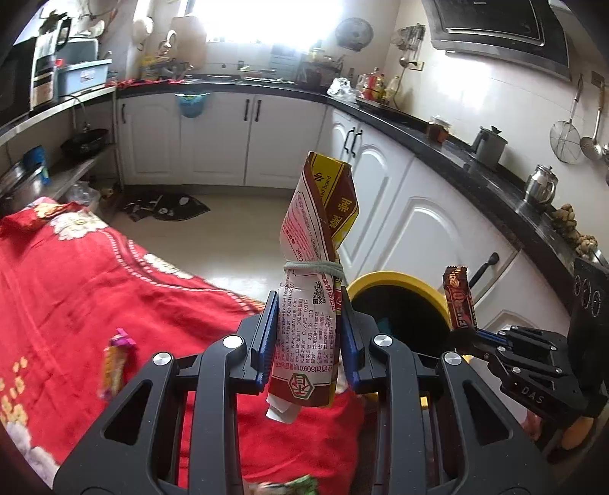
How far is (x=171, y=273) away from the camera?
27.8cm

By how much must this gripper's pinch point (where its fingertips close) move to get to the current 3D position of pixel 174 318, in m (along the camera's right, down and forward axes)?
(-0.147, 0.052, 0.096)

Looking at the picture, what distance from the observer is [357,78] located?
144.9 centimetres

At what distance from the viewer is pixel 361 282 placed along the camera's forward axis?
1.340 ft

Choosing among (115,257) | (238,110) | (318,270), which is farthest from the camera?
(238,110)

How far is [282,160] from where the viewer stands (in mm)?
1367

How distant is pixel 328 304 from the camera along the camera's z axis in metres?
0.096

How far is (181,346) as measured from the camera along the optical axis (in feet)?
0.668

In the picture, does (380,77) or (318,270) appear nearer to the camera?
(318,270)

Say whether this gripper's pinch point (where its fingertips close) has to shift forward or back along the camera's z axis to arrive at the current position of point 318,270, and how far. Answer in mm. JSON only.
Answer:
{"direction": "back", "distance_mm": 29}

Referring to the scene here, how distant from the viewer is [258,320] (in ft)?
0.309

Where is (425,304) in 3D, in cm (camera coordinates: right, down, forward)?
(25.3, 12.9, 43.1)

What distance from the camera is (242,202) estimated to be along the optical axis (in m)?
1.457

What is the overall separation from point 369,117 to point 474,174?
0.479m

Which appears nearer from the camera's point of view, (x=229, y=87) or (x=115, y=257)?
(x=115, y=257)

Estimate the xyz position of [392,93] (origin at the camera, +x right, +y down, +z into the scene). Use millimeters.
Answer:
(594, -998, 1261)

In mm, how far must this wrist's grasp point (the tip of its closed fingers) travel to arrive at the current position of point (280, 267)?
990

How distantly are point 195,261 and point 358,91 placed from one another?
53.13 inches

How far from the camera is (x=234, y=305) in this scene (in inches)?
10.41

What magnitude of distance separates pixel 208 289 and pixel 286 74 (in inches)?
67.20

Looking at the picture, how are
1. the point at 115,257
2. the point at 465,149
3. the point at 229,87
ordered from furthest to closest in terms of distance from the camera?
the point at 229,87
the point at 465,149
the point at 115,257

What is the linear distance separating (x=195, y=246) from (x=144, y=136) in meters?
0.753

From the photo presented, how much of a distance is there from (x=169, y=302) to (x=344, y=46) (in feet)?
6.465

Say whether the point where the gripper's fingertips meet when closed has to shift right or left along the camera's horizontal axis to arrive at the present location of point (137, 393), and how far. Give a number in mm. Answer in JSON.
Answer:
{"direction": "left", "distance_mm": 52}

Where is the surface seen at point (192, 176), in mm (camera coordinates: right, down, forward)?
(-694, -410, 1302)

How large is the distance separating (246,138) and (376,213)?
88.6cm

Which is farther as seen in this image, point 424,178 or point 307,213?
point 424,178
